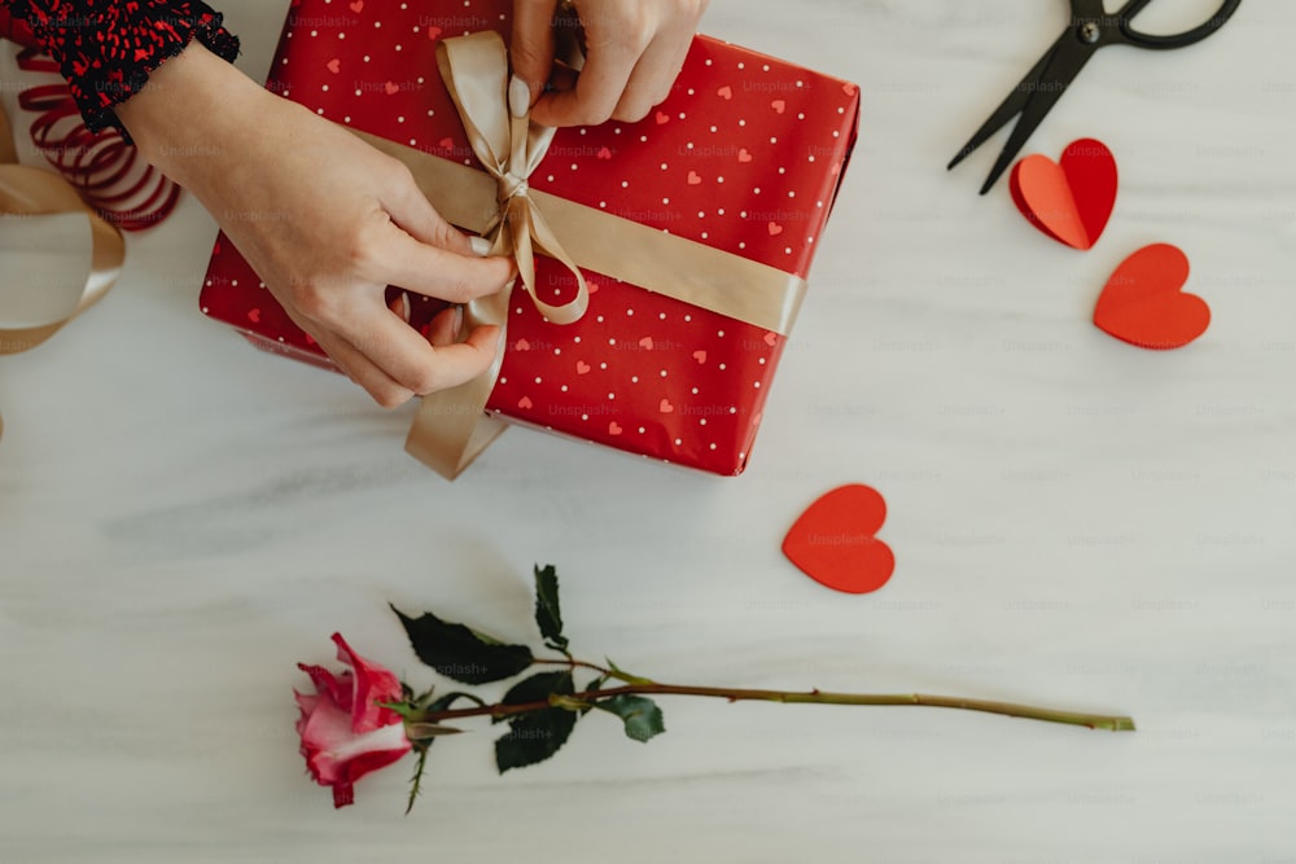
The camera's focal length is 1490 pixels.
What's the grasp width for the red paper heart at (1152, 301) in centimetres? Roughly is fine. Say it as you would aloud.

five centimetres

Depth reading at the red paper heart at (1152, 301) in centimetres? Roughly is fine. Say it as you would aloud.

sixty-eight centimetres

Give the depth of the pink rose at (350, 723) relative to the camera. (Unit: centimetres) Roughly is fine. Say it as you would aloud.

sixty-five centimetres

